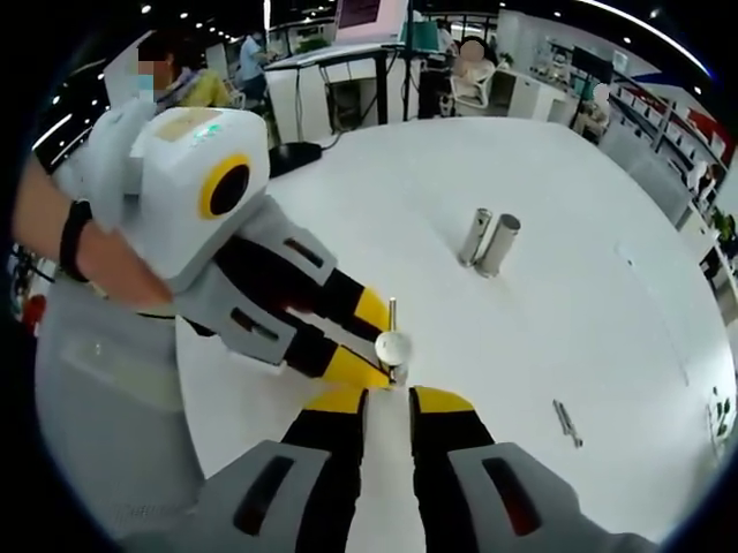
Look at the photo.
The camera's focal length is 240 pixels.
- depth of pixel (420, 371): 0.175 metres.
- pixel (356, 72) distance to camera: 1.265 metres.
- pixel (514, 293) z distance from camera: 0.210 metres.
